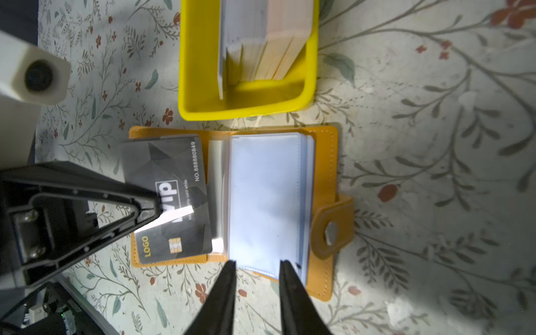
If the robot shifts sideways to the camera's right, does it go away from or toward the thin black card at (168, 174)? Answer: away from
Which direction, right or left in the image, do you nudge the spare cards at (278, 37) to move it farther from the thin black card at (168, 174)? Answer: right
